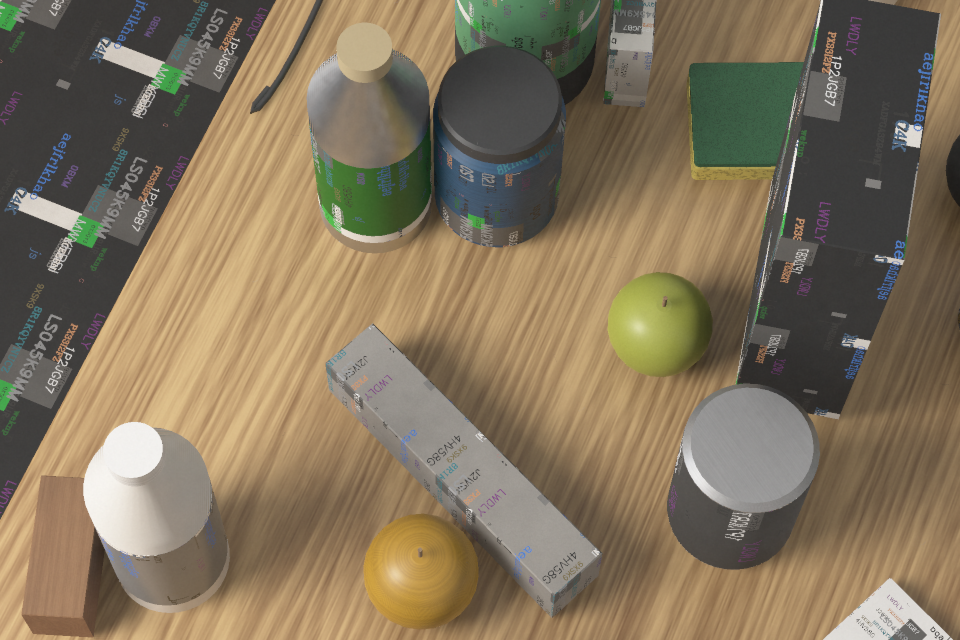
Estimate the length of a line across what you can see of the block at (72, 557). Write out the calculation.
Real size ≈ 4.2 cm
Opposite edges: (30, 552), (102, 561)
Size in the image = √((102 − 30)² + (561 − 552)²) = 73 px
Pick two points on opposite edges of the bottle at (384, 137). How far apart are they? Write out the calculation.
Real size ≈ 6.7 cm
Opposite edges: (311, 139), (430, 136)
Size in the image = √((430 − 311)² + (139 − 136)²) = 119 px
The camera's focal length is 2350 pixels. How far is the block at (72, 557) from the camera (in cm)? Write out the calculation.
Distance from the camera = focal length × real size ÷ size in the image = 2350 × 4.2 ÷ 73 = 135.2 cm
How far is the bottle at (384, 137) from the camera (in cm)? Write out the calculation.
Distance from the camera = focal length × real size ÷ size in the image = 2350 × 6.7 ÷ 119 = 132.3 cm
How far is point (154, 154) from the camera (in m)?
2.37
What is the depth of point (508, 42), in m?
1.38
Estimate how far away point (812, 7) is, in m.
1.50
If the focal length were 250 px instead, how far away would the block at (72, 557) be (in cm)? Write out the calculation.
Distance from the camera = focal length × real size ÷ size in the image = 250 × 4.2 ÷ 73 = 14.4 cm
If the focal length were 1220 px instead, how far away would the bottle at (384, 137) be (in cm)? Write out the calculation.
Distance from the camera = focal length × real size ÷ size in the image = 1220 × 6.7 ÷ 119 = 68.7 cm
